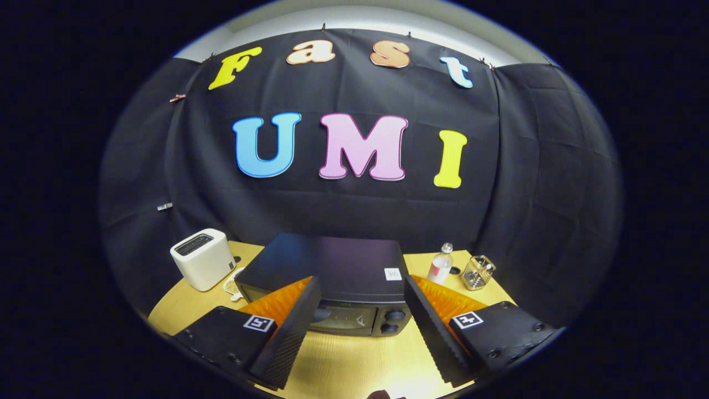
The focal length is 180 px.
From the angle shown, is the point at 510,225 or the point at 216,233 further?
the point at 510,225

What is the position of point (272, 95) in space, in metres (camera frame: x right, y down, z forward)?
(-0.399, -0.585, 0.610)

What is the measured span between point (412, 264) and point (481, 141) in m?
0.774

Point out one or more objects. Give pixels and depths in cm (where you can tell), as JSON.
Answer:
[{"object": "small plate", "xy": [232, 285], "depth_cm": 40.0}, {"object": "wooden table", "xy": [354, 359]}, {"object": "clear glass cup", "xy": [478, 272]}, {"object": "small clear bottle", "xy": [440, 266]}, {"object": "white slot toaster", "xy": [202, 258]}, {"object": "black toaster oven", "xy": [332, 269]}]

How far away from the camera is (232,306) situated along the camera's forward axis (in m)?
0.323

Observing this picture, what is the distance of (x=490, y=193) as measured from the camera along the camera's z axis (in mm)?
820

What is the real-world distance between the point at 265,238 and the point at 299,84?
0.860 m

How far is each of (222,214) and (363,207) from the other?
2.350ft

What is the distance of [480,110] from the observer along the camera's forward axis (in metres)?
0.672

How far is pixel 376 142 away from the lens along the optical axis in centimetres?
71.3

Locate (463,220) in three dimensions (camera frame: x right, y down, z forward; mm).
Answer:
(553, 82, 853)

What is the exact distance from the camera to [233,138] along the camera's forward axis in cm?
65.3

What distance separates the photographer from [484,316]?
0.060m

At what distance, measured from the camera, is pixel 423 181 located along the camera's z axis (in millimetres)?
777

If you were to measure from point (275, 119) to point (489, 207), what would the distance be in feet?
3.960

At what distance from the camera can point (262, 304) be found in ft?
0.300

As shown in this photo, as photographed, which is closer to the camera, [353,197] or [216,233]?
[216,233]

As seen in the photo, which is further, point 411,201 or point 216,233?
point 411,201
